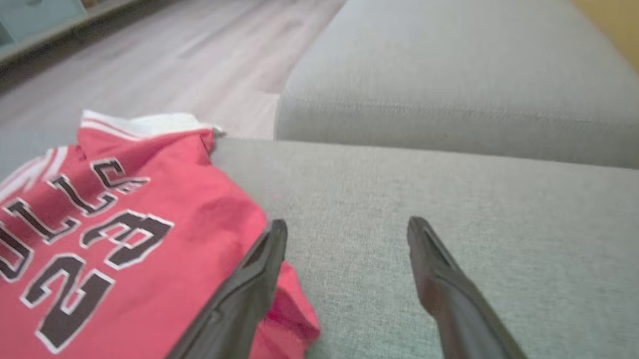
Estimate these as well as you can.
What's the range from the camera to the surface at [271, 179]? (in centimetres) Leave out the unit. 26.3
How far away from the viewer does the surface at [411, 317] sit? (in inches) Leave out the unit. 5.9
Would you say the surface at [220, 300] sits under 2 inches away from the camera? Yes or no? No.
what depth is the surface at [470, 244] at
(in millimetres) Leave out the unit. 183
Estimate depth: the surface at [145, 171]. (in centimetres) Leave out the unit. 27.8
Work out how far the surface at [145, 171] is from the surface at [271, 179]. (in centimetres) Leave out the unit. 11.4
